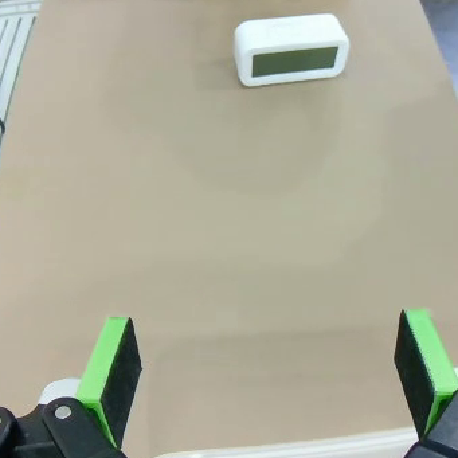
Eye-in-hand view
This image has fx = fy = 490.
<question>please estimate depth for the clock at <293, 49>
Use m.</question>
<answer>0.566</answer>
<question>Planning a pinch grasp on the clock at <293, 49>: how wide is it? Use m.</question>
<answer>0.082</answer>
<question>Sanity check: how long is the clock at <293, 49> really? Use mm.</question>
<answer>138</answer>
